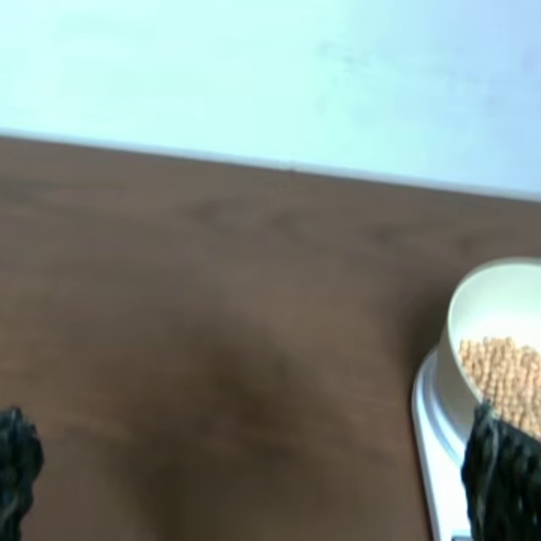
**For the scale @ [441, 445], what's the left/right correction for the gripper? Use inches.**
Approximately 5.2 inches right.

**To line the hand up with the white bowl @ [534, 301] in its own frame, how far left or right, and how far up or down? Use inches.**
You'd move 8.5 inches right and 4.5 inches down.

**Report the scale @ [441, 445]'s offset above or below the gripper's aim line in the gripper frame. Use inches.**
Go 7.5 inches down.

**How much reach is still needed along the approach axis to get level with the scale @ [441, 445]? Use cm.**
Around 18.4 centimetres forward.

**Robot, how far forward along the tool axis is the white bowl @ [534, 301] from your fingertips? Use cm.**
About 25.9 centimetres.

